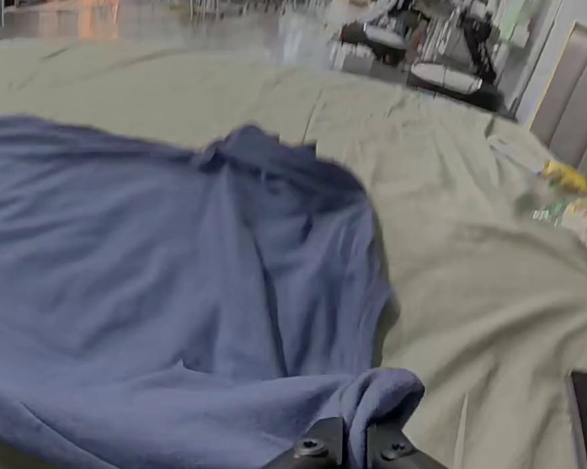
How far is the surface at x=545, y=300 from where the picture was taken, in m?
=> Estimated at 0.36m.
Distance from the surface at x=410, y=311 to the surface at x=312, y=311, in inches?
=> Roughly 4in.
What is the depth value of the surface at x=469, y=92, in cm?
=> The camera is 231cm from the surface at x=469, y=92.
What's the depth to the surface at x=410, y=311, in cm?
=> It's about 32cm away.
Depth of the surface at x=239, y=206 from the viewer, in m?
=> I'd estimate 0.39m.
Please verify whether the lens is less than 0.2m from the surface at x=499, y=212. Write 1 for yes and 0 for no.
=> 0
